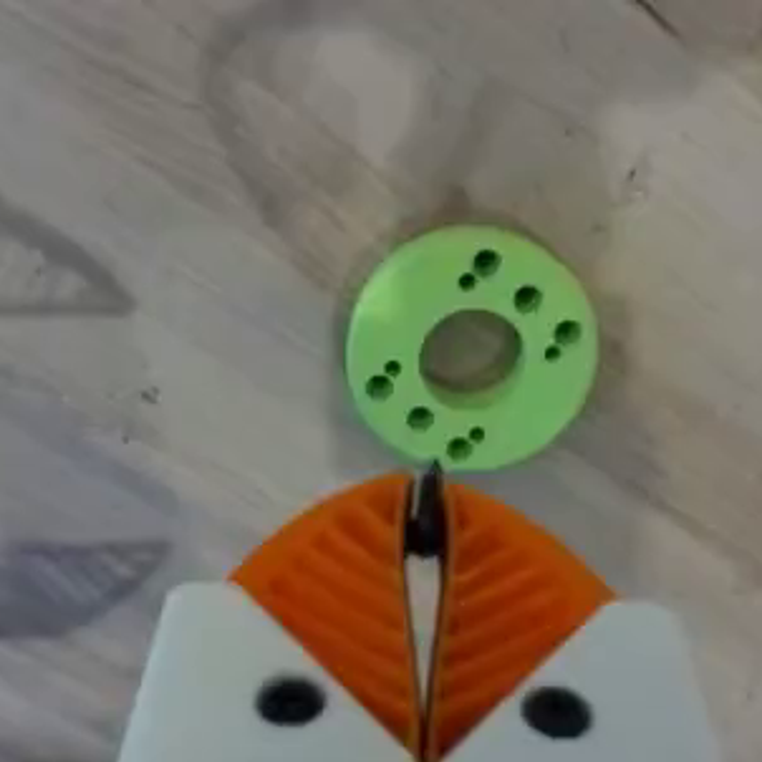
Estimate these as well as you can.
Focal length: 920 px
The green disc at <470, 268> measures 9 cm across.
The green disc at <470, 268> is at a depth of 31 cm.
